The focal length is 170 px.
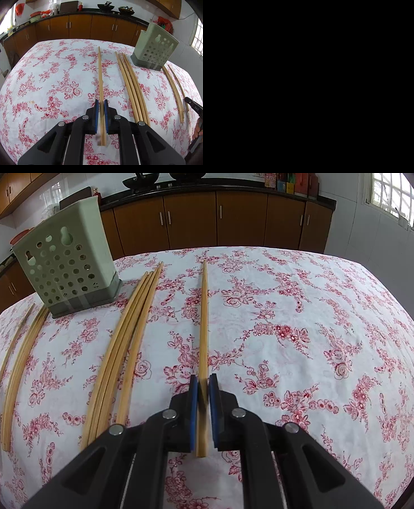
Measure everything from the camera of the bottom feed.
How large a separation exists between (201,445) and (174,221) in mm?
1354

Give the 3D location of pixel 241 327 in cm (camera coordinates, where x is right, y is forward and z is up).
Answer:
(3.4, 16.9, 1.4)

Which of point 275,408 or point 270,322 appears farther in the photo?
point 270,322

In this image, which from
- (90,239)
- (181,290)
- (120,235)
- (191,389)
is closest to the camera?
(191,389)

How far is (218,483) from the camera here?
0.083m

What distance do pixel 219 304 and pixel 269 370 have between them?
9.5 cm

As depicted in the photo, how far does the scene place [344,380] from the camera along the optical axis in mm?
123

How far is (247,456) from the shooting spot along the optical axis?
0.053 m

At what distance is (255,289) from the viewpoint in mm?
212

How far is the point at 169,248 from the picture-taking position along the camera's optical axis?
1.206 metres

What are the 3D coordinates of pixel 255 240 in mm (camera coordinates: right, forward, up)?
(412, 1240, 846)

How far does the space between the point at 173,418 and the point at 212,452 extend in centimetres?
4.8

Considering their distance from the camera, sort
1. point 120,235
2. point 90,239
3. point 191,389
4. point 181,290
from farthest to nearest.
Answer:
point 120,235
point 181,290
point 90,239
point 191,389

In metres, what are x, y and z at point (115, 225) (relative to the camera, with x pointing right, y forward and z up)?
(-0.685, 0.941, 0.868)

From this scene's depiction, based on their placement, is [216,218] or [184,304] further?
[216,218]

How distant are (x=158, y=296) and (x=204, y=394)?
0.140 meters

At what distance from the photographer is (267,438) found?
0.061 metres

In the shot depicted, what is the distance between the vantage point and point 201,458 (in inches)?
3.76

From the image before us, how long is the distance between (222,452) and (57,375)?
0.178 m

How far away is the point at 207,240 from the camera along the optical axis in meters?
1.205

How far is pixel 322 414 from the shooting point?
107 mm

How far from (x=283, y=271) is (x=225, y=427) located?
26.5cm
